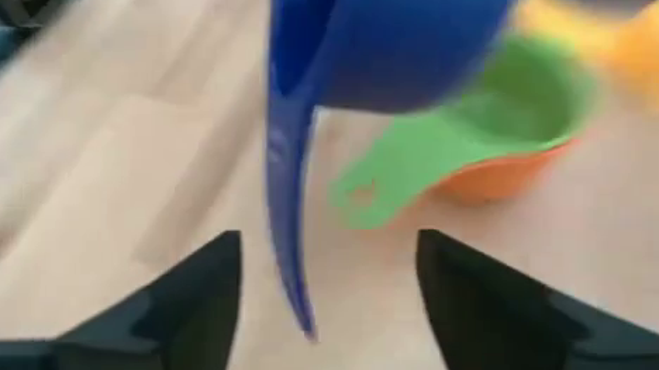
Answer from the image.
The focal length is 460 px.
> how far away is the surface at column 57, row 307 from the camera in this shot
20.5 cm
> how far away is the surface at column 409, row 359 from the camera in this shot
20.7 cm
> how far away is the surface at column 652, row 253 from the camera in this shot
24.4 cm
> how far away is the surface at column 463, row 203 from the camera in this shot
25.3 cm
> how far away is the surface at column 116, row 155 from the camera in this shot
25.5 cm
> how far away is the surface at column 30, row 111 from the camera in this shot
26.8 cm
